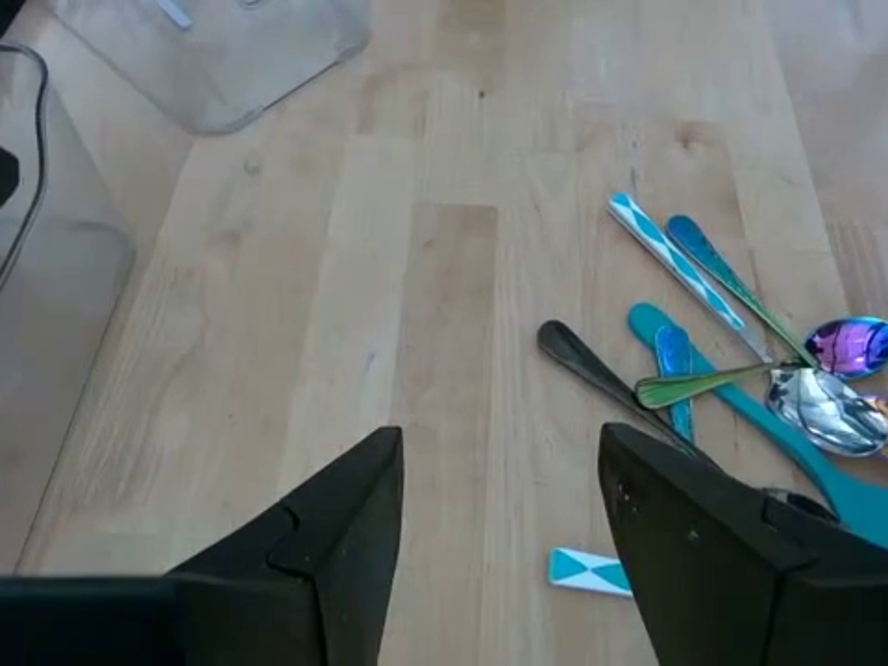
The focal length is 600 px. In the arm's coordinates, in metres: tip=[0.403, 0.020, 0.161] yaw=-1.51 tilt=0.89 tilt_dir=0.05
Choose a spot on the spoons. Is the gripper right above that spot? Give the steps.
Spoons: pixel (779, 372)
Where the gripper would land: (461, 586)
Error right in the image ≈ 0.155 m
Error up in the image ≈ 0.095 m
Image right, in the arm's axes = (cos(yaw), sin(yaw)) = (cos(-1.51), sin(-1.51)) = (0.061, -0.998)
Image up, in the arm's axes = (-sin(yaw), cos(yaw)) = (0.998, 0.061)
Move = error right × image right + error up × image up = 0.155 × (0.061, -0.998) + 0.095 × (0.998, 0.061) = (0.104, -0.149) m
Target = tip + move = (0.403, 0.020) + (0.104, -0.149) = (0.507, -0.129) m
Length of the move = √(0.104² + (-0.149)²) = 0.182 m
Lined up (within 0.02 m)? 0.182 ≥ 0.02, so no
